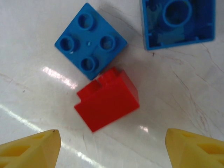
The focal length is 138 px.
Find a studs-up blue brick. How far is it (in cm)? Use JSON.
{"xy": [90, 59], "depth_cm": 7.8}
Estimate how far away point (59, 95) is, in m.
0.111
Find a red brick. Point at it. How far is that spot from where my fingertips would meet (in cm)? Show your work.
Where the fingertips would meet: pixel (112, 136), depth ≈ 9.3 cm
Red brick: pixel (107, 105), depth ≈ 7.4 cm
Ahead = object depth - fingertip depth = 7.4 - 9.3 = -1.9 cm
Right of the fingertips ≈ -0.3 cm
Down from the fingertips ≈ -2.4 cm
Straight-line distance = sqrt(ahead^2 + right^2 + down^2) = sqrt((-1.9)^2 + (-0.3)^2 + (-2.4)^2) = 3.1 cm
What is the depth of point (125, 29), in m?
0.092
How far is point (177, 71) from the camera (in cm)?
9.3
